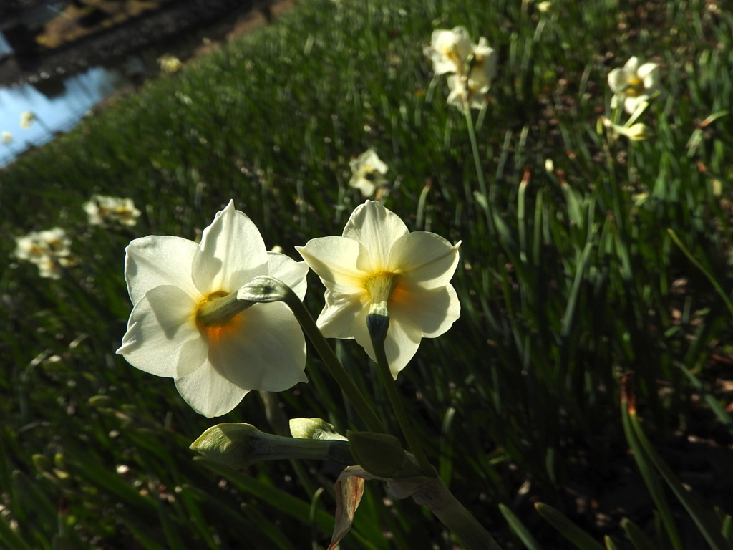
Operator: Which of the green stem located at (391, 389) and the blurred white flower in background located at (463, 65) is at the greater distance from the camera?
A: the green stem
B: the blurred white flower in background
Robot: B
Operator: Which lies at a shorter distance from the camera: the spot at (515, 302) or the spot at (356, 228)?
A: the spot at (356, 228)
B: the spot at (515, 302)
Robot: A
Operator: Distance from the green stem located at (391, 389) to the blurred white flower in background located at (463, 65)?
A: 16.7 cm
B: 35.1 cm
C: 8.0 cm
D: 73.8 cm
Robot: B
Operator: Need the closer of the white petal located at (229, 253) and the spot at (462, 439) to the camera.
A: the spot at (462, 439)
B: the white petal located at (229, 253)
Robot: B
